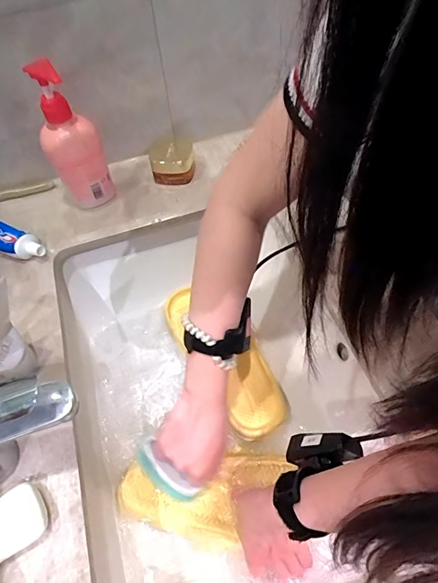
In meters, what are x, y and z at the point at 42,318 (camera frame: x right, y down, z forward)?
(-0.215, 0.033, 0.451)

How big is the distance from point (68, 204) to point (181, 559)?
1.670 ft

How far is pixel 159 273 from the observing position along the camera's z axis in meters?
0.600

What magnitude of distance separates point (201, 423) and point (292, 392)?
0.156 m

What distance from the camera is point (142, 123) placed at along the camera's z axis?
0.547 metres

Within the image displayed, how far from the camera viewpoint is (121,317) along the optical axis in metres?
0.600

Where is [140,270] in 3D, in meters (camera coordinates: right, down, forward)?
(-0.125, -0.033, 0.589)

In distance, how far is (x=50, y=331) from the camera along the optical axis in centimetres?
44.0

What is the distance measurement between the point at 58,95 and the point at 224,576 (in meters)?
0.595

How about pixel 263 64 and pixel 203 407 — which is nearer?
pixel 203 407

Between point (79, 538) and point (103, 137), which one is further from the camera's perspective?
point (103, 137)

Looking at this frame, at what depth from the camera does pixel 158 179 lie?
0.562 meters

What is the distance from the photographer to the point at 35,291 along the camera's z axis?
0.476 meters

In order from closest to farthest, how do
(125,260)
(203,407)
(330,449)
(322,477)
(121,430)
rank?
(322,477), (330,449), (203,407), (121,430), (125,260)

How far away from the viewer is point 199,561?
0.442m

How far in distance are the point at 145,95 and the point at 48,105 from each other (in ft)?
0.461

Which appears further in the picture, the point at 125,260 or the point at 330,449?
the point at 125,260

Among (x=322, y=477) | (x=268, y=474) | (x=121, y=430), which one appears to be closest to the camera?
(x=322, y=477)

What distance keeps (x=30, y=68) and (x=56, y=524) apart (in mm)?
460

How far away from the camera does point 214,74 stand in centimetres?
53.5

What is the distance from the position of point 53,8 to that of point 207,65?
0.653 ft

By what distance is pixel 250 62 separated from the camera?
0.523 m

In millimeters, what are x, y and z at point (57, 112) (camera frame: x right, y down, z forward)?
(-199, -221, 457)
